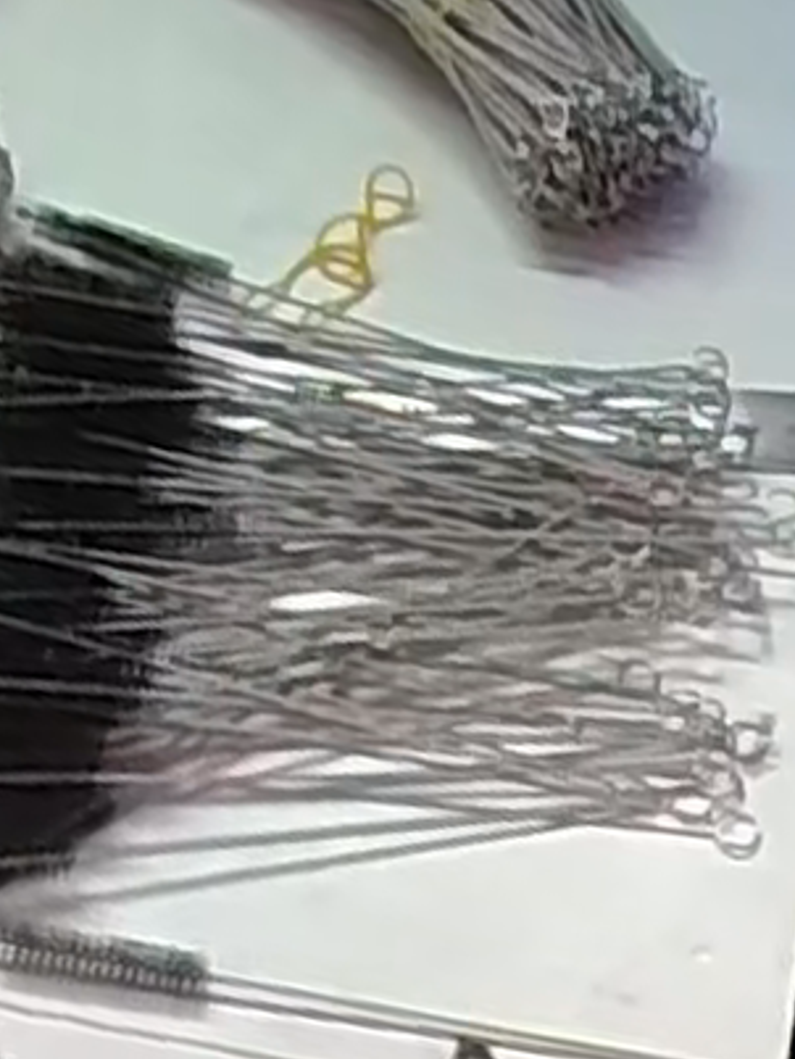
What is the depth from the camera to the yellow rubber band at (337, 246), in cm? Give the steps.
Edge pixels: (406, 171), (305, 296)
Physical size across the view ≈ 4.5 cm
Size in pixels = sqrt((406 - 305)^2 + (296 - 171)^2) = 161 px
Focal length ≈ 1940 px
Depth = focal length * physical size / size in pixels = 1940 * 4.5 / 161 = 54.2 cm
